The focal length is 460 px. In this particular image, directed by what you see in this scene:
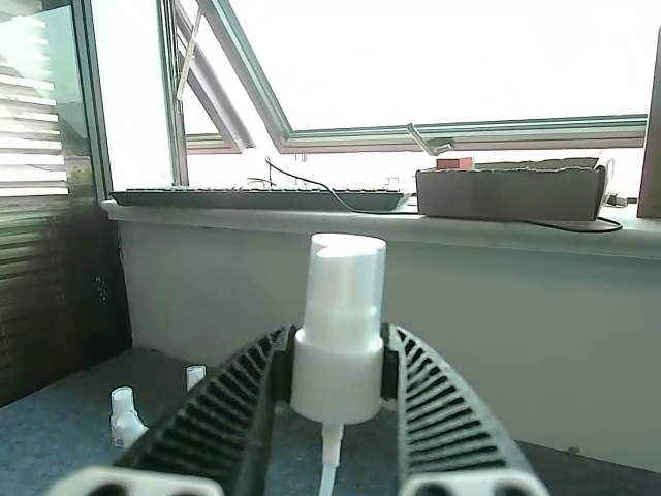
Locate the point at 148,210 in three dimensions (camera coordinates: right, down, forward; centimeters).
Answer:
(-29.7, -5.9, 71.5)

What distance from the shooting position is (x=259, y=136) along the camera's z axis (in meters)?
1.142

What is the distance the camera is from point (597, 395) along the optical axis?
499 mm

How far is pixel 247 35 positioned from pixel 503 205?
79.9 cm

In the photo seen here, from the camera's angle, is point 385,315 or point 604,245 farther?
point 385,315

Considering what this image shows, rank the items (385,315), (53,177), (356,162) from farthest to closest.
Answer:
(356,162) > (53,177) > (385,315)

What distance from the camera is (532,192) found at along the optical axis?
1.456 ft

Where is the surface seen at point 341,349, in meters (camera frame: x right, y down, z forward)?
(0.000, 0.025, 0.114)

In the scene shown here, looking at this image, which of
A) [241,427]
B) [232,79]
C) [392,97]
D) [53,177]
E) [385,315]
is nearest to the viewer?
[241,427]

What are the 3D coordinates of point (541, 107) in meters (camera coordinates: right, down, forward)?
(0.352, -0.248, 0.824)

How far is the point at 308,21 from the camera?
946mm

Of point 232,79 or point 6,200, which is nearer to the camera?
point 6,200

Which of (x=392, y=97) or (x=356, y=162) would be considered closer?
(x=392, y=97)

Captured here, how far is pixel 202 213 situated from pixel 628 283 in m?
0.532

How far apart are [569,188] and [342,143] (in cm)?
64.5

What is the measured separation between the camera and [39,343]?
0.719 metres

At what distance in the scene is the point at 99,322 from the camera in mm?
800

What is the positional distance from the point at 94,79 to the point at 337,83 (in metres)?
0.456

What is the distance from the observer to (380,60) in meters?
0.914

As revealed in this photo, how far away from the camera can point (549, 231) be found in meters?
0.442

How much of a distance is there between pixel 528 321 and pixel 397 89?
0.579 m

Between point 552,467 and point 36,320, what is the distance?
733 millimetres

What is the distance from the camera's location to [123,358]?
806mm
